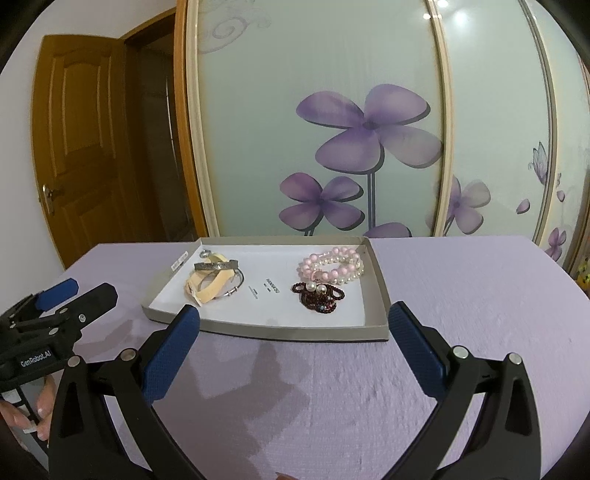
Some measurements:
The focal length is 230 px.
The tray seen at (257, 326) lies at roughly 20.8 centimetres from the camera.
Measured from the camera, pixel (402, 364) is 17.5 centimetres away.
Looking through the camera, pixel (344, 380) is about 17.1 centimetres away.
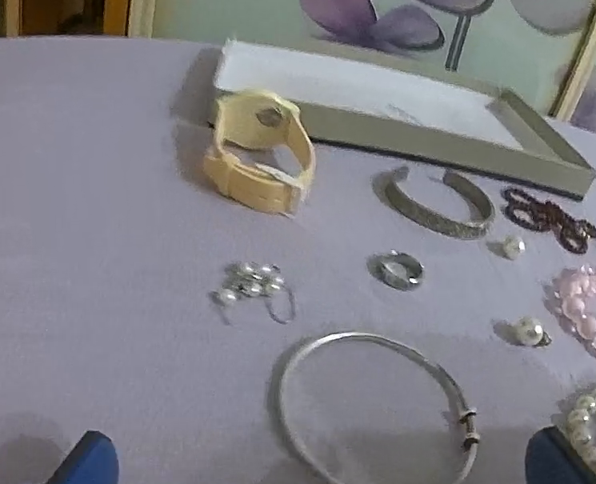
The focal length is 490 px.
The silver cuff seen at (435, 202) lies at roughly 28.5 centimetres from the camera.
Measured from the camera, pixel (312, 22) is 77.8 centimetres away.
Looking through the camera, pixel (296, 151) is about 27.0 centimetres away.
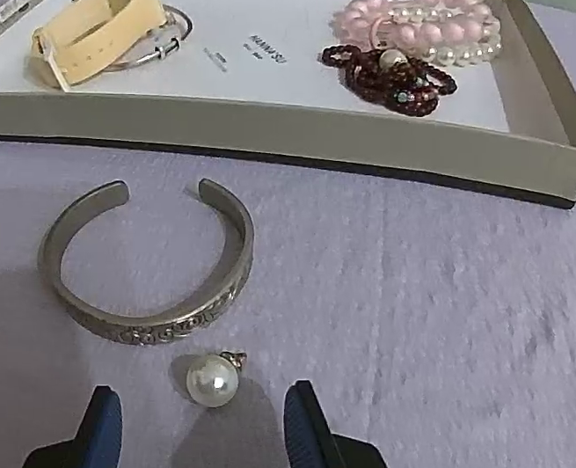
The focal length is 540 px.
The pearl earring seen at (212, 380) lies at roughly 13.2 centimetres from the camera.
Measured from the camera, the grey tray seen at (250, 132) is 19.1 centimetres away.
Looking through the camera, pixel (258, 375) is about 14.1 centimetres away.
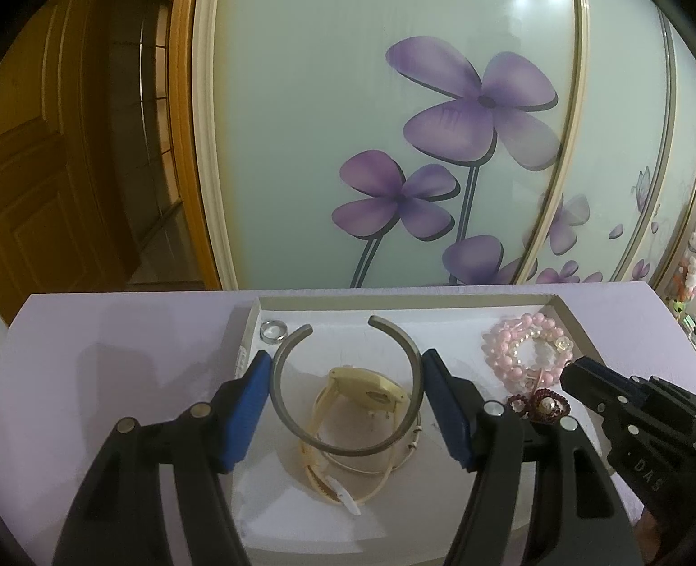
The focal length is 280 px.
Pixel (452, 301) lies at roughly 22.7 centimetres from the camera.
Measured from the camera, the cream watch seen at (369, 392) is 14.5 centimetres away.
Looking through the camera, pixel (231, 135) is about 42.7 centimetres away.
